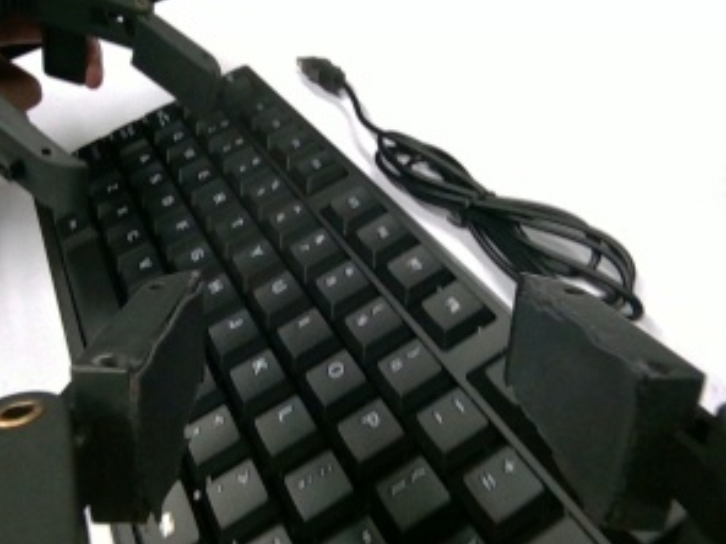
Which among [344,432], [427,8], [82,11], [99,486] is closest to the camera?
[99,486]

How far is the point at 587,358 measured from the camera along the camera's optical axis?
8.0cm

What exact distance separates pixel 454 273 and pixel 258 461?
0.272 feet

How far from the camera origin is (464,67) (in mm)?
286

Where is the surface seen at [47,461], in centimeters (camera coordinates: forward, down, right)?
(5.1, 2.0, -3.2)

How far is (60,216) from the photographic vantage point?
224mm

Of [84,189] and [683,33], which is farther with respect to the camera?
[683,33]

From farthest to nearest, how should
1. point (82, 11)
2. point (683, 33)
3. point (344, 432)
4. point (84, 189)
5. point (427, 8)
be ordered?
point (427, 8), point (683, 33), point (82, 11), point (84, 189), point (344, 432)

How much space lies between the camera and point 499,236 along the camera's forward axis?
0.646 ft

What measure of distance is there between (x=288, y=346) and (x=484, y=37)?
225 mm

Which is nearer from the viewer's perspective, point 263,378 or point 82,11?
point 263,378

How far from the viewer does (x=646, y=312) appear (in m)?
0.180

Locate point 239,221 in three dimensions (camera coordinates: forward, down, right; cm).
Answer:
(20.1, -1.9, -4.8)

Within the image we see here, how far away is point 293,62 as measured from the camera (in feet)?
1.031

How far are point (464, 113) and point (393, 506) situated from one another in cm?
19.0

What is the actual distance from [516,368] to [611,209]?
0.134 meters

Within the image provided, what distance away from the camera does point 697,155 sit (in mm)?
224

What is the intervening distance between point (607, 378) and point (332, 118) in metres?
0.224

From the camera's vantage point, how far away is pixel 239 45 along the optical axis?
339 mm

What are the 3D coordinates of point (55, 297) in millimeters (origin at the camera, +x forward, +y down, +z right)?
(214, 11, -131)

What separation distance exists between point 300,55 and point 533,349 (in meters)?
0.274

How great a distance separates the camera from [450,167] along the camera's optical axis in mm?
221
